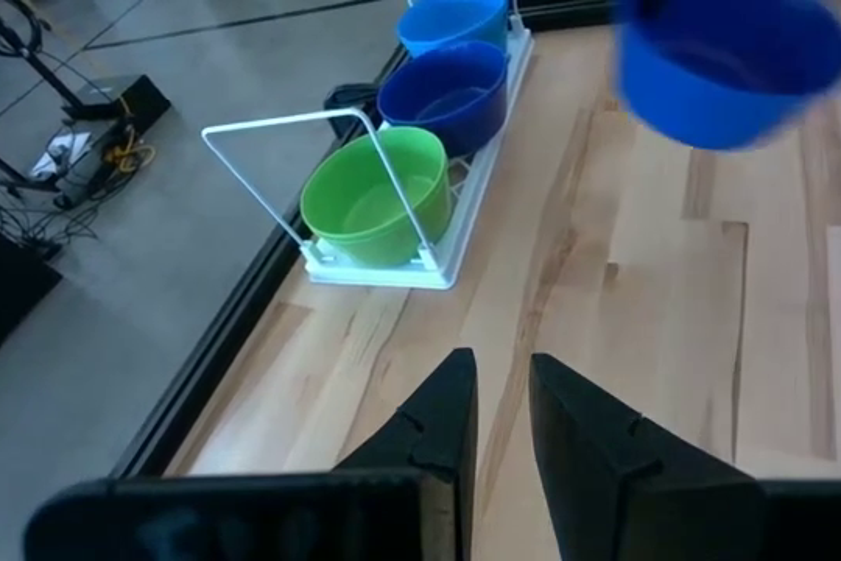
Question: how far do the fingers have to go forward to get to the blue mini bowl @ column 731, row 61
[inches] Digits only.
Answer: 8.2

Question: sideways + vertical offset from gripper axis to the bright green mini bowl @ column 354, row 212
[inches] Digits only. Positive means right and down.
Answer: -4.2, 1.4

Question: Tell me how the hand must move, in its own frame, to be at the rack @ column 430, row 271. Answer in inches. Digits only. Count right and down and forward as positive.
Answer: -1.3, 2.6, 10.4

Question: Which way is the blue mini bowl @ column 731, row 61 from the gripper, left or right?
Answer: right

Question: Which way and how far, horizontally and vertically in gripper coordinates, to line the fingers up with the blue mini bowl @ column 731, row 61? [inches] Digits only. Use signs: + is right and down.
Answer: 5.5, -3.0

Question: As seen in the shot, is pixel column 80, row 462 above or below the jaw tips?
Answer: Below.

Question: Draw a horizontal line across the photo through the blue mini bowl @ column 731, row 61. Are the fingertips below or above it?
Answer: Below.

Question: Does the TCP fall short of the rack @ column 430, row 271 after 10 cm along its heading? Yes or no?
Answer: Yes.

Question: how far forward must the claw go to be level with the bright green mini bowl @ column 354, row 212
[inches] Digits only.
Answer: 13.5

